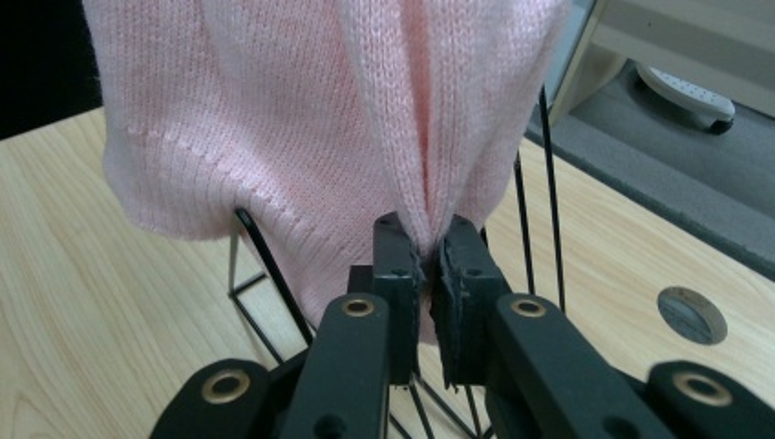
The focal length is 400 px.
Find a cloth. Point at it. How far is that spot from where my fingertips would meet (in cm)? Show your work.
Where the fingertips would meet: at (418, 242), depth ≈ 11.2 cm
Cloth: at (326, 114), depth ≈ 10.5 cm
Forward = object depth - fingertip depth = 10.5 - 11.2 = -0.7 cm
Right of the fingertips ≈ -2.5 cm
Down from the fingertips ≈ -3.4 cm
Total distance = √(forward² + right² + down²) = √((-0.7)² + (-2.5)² + (-3.4)²) = 4.3 cm
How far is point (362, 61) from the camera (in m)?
0.081
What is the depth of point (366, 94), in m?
0.083
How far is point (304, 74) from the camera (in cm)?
9.7
